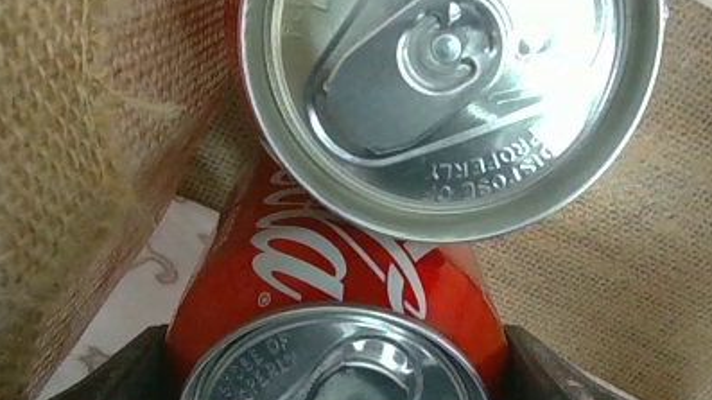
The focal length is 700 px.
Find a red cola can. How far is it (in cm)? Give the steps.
Position in the image: (449, 15)
Opposite edges: (228, 7), (658, 53)
Apparent span = sqrt((658 - 228)**2 + (53 - 7)**2) = 432 px
Real span ~ 5.4 cm
Depth = focal length * real span / apparent span = 700 * 5.4 / 432 = 8.8 cm
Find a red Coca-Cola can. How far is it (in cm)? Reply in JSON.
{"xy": [336, 350], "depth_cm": 10.7}
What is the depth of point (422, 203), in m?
0.097
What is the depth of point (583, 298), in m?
0.230
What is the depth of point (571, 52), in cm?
8.8
